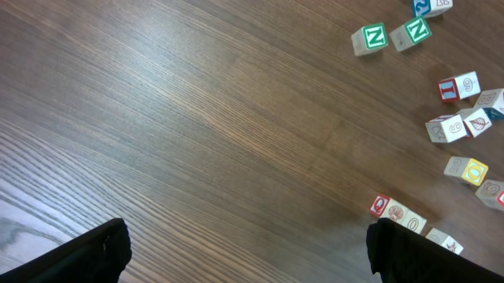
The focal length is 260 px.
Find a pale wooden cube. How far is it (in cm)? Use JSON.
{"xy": [446, 130], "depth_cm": 33.3}
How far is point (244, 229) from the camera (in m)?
0.345
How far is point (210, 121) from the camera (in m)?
0.337
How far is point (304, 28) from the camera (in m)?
0.344
